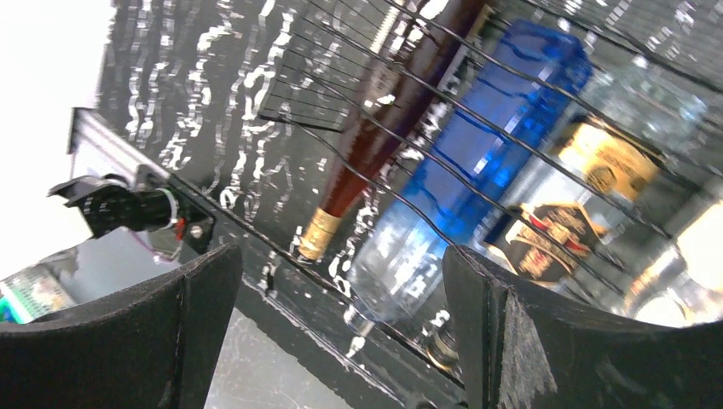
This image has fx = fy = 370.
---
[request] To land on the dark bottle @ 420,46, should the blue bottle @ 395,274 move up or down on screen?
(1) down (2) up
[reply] 2
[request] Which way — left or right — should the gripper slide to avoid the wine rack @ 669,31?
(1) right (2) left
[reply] 2
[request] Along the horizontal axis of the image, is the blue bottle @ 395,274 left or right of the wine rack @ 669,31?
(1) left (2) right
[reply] 1
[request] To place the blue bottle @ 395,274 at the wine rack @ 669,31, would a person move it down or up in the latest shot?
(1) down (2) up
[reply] 2
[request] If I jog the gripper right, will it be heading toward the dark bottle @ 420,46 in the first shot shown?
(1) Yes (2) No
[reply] 1
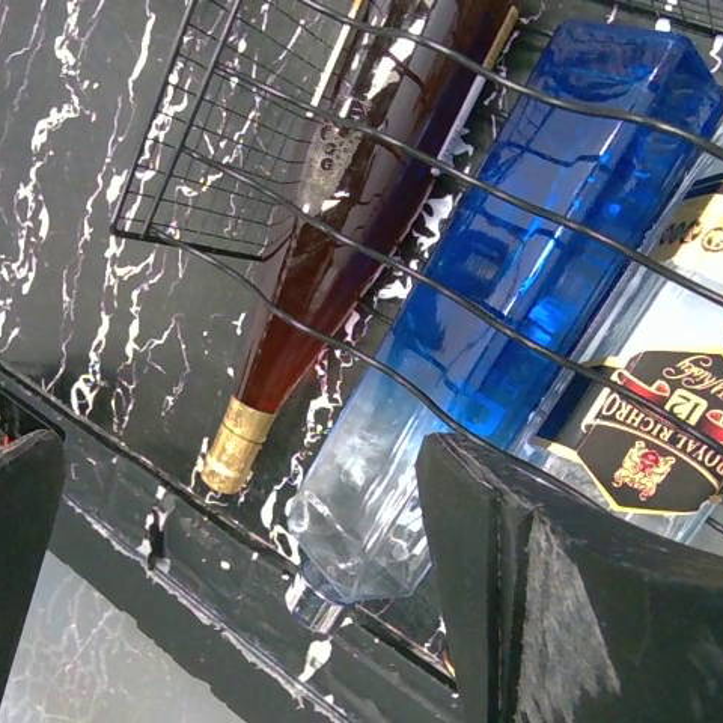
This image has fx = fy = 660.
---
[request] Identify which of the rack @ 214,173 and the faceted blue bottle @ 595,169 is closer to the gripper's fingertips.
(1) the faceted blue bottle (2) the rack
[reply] 1
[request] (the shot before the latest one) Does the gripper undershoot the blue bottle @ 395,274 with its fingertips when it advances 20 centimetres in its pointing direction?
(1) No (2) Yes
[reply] 1
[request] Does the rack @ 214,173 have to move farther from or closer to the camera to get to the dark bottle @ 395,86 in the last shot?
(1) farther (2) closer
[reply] 2
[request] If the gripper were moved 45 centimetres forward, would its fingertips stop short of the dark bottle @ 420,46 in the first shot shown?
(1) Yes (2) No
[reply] 2
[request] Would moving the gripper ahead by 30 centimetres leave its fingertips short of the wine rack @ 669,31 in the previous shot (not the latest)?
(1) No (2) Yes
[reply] 1
